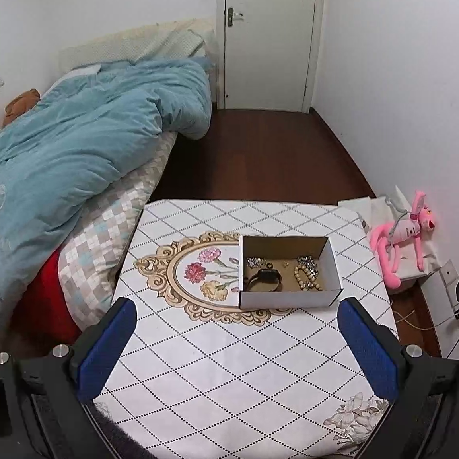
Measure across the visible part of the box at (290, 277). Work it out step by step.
Actual size ≈ 13.8 cm
Edge pixels: (290, 236), (290, 308)
Size in the image = 308 − 236 = 72 px
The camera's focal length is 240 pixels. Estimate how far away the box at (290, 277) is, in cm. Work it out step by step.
Depth = focal length × actual size / size in the image = 240 × 13.8 / 72 = 46.0 cm
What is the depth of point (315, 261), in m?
0.500
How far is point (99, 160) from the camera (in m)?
0.511
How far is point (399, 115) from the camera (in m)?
0.909
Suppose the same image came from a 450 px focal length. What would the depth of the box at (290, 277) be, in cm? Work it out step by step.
Depth = focal length × actual size / size in the image = 450 × 13.8 / 72 = 86.2 cm
